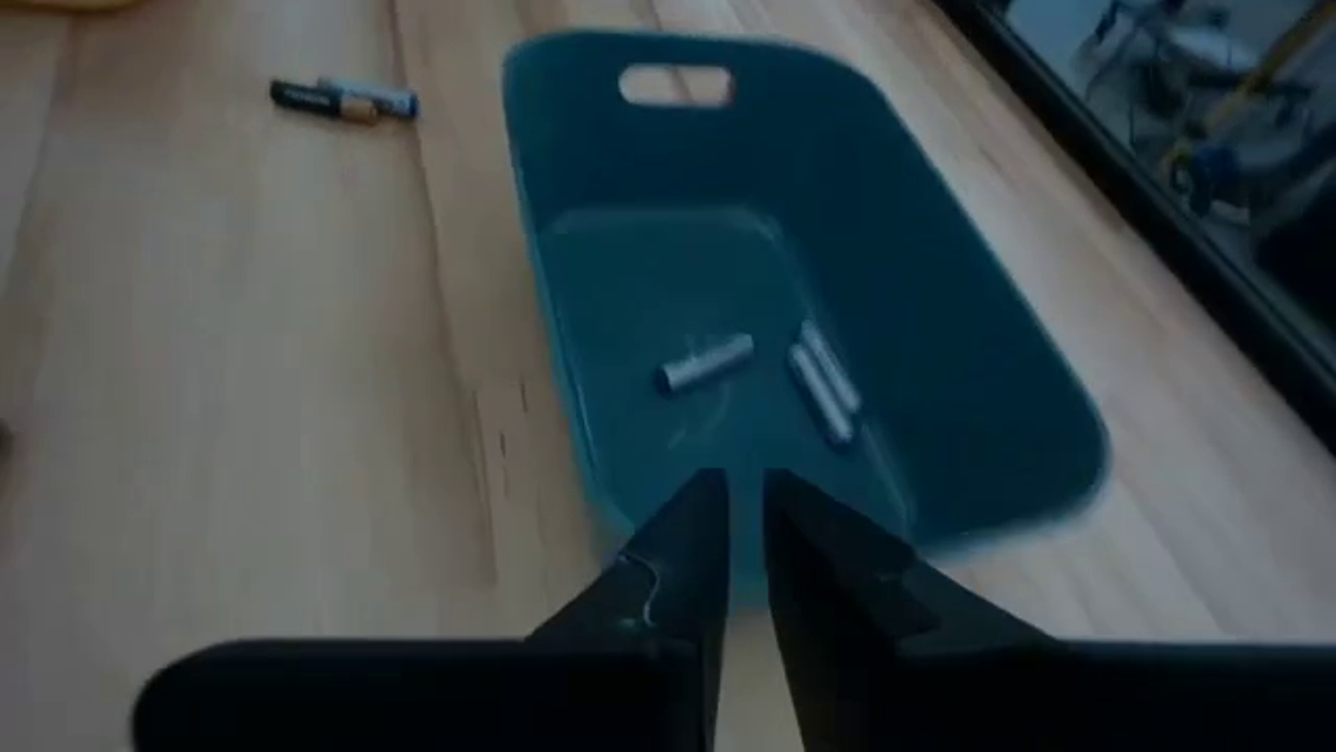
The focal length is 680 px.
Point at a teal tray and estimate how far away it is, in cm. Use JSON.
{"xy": [748, 216], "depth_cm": 31.2}
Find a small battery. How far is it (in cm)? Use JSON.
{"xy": [679, 374], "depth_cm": 25.1}
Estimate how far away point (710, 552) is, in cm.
7.6
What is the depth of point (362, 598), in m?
0.20
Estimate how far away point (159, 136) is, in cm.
27.4
